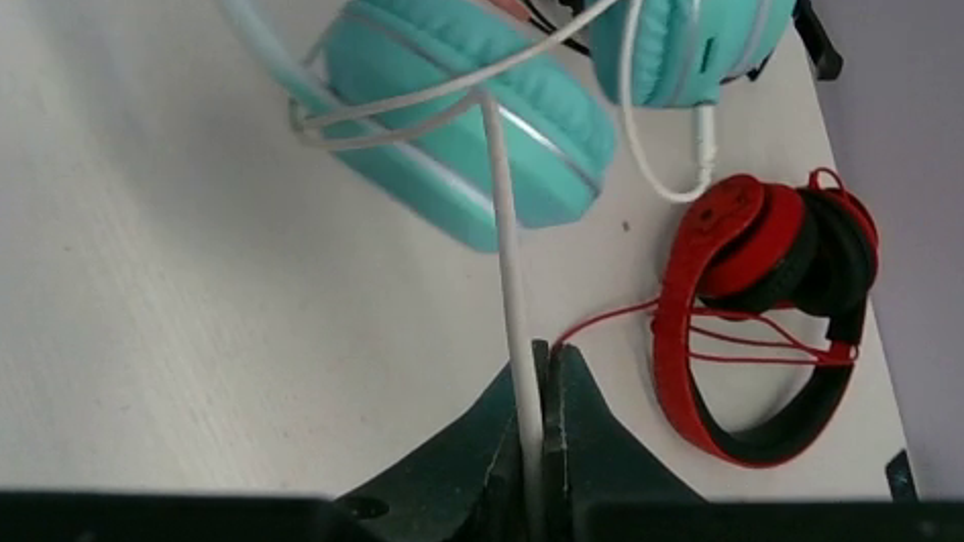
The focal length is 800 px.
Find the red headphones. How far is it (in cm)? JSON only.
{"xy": [759, 247], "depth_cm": 46.0}
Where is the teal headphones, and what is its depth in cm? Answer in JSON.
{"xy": [706, 15], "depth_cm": 20.8}
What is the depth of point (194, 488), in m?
0.35
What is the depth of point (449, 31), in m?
0.20
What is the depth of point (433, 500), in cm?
7.7
